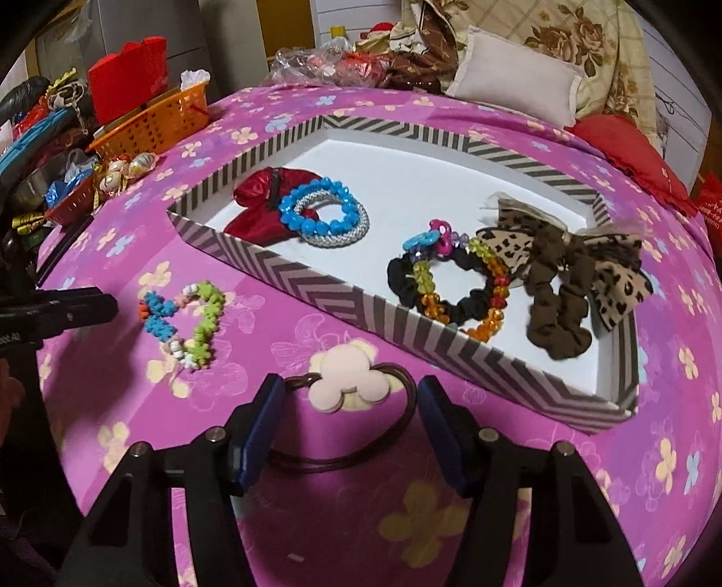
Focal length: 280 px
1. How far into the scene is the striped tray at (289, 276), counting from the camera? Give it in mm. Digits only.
138
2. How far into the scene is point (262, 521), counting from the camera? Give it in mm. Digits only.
92
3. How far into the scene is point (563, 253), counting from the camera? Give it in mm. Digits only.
133
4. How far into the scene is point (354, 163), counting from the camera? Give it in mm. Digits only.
256
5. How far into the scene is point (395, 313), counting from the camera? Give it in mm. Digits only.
111
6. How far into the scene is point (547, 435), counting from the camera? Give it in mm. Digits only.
100
